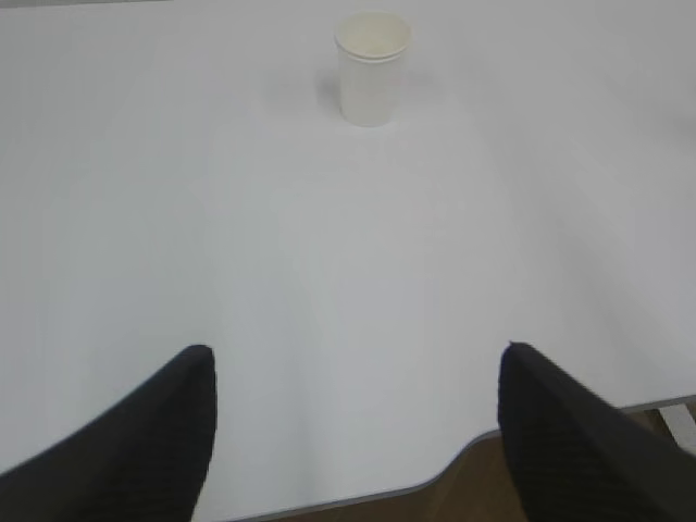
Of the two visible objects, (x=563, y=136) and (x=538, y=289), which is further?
(x=563, y=136)

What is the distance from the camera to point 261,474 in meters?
0.337

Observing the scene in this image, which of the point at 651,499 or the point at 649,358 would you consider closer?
the point at 651,499

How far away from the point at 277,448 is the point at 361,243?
0.583 ft

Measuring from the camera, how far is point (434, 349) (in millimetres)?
393

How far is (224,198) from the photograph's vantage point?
1.554ft

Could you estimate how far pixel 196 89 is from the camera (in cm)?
56.3

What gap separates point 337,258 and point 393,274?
0.047 metres

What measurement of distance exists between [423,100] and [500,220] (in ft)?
0.563

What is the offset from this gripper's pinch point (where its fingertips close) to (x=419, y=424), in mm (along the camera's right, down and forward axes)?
(45, 86, 240)

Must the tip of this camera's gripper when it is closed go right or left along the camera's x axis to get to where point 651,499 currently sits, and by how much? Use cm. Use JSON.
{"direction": "right", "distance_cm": 3.3}

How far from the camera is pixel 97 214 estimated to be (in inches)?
17.98

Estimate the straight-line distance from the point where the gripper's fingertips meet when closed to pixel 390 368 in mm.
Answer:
270

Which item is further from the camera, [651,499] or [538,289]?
[538,289]

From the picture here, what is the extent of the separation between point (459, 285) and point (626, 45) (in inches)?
16.68

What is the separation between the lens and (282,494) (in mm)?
331

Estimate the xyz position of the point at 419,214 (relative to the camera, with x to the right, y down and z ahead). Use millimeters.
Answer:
(63, -25, 472)

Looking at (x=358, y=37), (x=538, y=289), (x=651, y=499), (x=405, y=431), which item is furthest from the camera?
(x=358, y=37)

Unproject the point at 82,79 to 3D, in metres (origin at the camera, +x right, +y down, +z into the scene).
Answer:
(-0.278, -0.171, 0.564)

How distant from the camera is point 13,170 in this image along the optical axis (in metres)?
0.483

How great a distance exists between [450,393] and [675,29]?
582 millimetres

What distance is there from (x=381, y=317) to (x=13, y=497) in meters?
0.350

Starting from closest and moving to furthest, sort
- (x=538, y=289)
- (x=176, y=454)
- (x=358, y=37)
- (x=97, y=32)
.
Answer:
(x=176, y=454) → (x=538, y=289) → (x=358, y=37) → (x=97, y=32)

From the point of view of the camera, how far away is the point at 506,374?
4.46 inches

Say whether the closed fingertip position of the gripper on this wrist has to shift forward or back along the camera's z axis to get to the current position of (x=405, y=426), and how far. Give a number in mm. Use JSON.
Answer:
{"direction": "forward", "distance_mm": 239}

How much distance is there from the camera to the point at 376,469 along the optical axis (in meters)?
0.342

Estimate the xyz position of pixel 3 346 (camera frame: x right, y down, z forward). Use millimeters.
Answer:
(-243, 73, 380)
